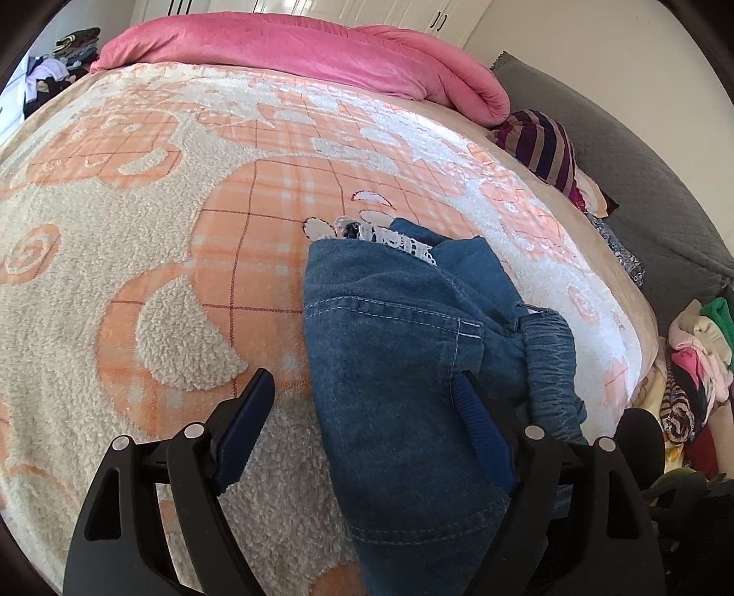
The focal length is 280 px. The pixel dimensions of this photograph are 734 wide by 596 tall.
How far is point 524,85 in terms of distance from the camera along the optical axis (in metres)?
1.248

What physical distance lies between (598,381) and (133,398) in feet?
1.295

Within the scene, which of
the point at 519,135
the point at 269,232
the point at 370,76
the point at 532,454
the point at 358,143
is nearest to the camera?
the point at 532,454

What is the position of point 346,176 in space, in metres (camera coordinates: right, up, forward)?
(-0.018, 0.122, 0.257)

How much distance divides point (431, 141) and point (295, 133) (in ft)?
0.965

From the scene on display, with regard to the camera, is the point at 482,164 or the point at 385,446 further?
the point at 482,164

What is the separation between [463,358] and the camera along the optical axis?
116 mm

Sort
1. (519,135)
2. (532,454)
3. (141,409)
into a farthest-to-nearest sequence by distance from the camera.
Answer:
(519,135)
(141,409)
(532,454)

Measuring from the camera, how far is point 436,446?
3.57 inches

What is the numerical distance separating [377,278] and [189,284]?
0.101 meters

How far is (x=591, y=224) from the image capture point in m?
0.851

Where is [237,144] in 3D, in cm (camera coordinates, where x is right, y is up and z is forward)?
(-12.6, 15.6, 22.7)

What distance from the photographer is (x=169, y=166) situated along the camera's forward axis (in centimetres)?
17.6

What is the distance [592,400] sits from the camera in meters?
0.206

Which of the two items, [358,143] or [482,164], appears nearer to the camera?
[358,143]

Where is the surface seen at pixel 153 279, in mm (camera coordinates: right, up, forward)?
(-117, 12, 124)

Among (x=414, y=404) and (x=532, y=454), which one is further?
(x=414, y=404)

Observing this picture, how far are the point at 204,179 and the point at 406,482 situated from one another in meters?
0.237

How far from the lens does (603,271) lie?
509 millimetres

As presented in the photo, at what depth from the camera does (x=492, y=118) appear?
1016 mm

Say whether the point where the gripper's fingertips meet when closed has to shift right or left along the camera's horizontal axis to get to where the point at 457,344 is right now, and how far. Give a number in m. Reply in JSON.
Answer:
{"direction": "right", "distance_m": 0.040}

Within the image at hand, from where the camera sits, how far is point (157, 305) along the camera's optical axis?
0.382 feet

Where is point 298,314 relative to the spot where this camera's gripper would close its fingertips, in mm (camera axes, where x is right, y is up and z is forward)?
(-35, 28, 18)

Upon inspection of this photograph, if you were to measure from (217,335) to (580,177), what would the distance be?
143.5 cm

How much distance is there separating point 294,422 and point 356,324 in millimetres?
54

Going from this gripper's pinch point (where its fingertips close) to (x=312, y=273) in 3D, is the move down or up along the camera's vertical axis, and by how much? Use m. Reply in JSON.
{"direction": "up", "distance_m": 0.048}

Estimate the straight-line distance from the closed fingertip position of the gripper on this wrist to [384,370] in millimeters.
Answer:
29
